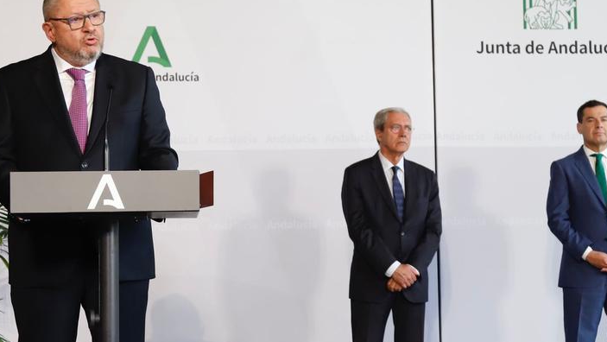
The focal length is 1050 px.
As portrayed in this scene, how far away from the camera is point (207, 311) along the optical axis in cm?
604

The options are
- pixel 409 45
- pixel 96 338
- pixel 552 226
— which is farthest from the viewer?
pixel 409 45

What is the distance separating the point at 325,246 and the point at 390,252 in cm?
98

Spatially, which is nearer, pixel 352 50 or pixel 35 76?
pixel 35 76

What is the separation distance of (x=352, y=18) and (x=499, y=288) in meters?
1.81

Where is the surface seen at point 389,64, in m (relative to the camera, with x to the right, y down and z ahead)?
(0.51, -0.63, 6.25)

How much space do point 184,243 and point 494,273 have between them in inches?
72.0

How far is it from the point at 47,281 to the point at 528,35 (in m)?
4.01

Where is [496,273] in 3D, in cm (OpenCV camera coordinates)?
(114, 60, 619)

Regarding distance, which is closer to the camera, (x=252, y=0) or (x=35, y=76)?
(x=35, y=76)

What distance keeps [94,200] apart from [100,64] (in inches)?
33.7

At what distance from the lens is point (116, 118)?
3222 mm

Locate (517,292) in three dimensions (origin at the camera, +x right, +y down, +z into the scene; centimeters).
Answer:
(126, 72, 619)

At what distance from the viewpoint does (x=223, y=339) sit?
603 centimetres

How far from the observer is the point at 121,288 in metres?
3.19

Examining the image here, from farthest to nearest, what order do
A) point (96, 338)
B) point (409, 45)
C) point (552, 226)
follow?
1. point (409, 45)
2. point (552, 226)
3. point (96, 338)

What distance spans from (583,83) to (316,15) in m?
1.65

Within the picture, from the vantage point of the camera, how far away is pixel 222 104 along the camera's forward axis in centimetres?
615

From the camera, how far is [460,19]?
6333 mm

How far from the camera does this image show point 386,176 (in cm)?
534

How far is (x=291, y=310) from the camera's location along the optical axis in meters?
6.07

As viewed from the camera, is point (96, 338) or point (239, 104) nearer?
point (96, 338)

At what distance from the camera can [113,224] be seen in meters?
2.72
